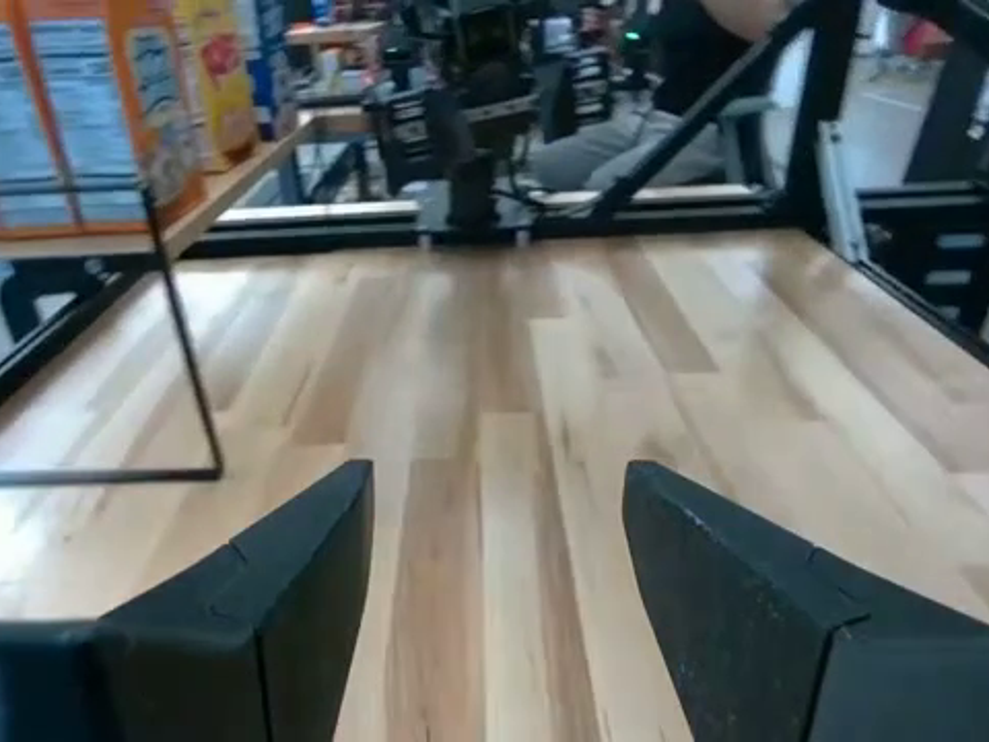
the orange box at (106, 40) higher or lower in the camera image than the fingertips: Higher
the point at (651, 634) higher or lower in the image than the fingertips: Lower
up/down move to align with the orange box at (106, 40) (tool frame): Up 99 mm
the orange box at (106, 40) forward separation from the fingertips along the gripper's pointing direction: 255 mm
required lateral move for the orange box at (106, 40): Left
